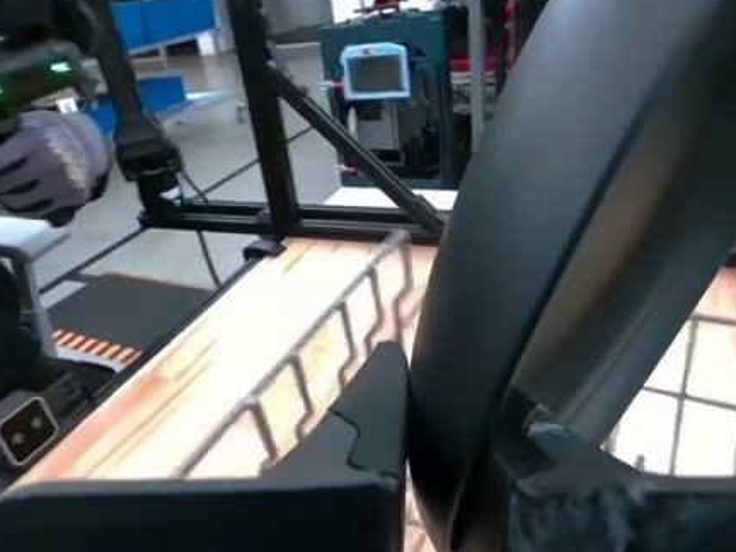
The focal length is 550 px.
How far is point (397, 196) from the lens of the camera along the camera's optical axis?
69.2cm

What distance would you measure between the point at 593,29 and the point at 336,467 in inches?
2.42

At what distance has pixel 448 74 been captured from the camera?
223.6 centimetres

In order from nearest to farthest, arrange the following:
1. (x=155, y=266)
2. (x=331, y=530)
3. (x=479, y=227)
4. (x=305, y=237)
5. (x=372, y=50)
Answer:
(x=331, y=530)
(x=479, y=227)
(x=305, y=237)
(x=372, y=50)
(x=155, y=266)

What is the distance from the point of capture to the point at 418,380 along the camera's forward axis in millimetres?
87

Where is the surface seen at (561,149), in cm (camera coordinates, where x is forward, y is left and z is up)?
(7.0, -2.5, 1.6)

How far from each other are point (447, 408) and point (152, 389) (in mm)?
506

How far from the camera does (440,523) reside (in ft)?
0.28

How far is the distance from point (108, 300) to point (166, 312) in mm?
316

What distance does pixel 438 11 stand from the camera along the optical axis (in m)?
2.13

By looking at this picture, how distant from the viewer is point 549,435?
7.0 centimetres

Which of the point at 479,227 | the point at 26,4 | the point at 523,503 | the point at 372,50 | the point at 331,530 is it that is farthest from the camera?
the point at 372,50

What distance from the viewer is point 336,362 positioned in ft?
1.76

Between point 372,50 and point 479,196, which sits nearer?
point 479,196

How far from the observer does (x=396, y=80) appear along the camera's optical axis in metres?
2.17

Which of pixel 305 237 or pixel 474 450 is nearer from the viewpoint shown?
pixel 474 450

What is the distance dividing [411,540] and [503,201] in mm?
335

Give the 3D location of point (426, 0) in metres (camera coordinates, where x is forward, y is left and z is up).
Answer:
(2.256, -0.242, 1.132)

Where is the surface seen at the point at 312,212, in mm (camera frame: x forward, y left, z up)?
(789, 79, 91)

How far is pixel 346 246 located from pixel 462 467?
687mm

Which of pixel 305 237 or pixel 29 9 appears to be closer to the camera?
pixel 29 9

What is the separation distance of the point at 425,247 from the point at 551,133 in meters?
0.64

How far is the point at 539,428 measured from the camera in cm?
7.2
